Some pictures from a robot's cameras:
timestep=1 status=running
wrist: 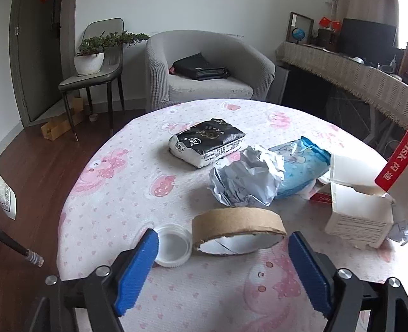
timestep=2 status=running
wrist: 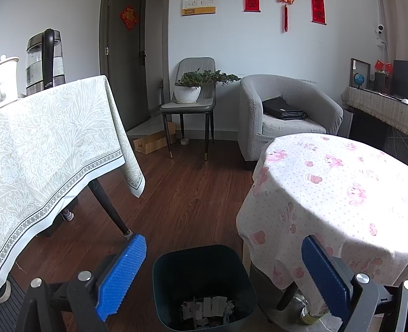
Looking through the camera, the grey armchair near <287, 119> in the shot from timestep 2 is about 1303 mm away.
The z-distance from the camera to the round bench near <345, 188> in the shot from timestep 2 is 287 mm.
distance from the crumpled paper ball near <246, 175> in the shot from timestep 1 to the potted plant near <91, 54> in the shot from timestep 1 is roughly 1302 mm
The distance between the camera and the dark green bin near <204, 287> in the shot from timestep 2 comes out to 571 mm.
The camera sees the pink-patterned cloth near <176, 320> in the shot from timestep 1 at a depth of 89 mm.
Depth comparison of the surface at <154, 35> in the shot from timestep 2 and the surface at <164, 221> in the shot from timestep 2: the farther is the surface at <154, 35> in the shot from timestep 2.
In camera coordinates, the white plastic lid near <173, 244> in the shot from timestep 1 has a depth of 131 mm.
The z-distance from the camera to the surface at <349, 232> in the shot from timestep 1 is 122 mm.
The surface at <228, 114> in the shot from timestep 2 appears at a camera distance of 1837 mm.
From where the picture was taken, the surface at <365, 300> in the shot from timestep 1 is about 45 mm away.
